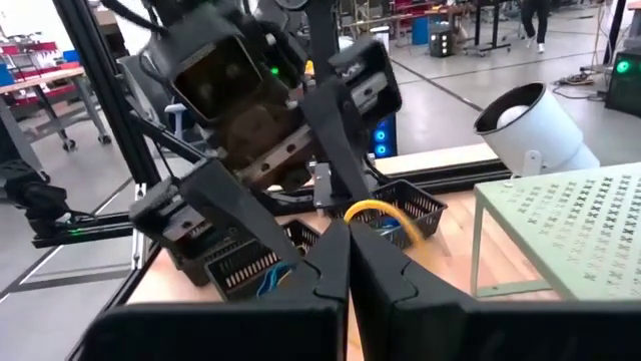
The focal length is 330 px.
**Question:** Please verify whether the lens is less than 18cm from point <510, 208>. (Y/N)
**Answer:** N

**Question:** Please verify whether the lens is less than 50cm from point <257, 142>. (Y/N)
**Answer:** Y

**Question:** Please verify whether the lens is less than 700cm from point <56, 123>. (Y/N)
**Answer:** Y

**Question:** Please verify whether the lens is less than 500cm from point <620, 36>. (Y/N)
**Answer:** Y

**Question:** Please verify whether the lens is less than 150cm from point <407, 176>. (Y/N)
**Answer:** Y

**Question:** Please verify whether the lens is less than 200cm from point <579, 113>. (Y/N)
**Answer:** N

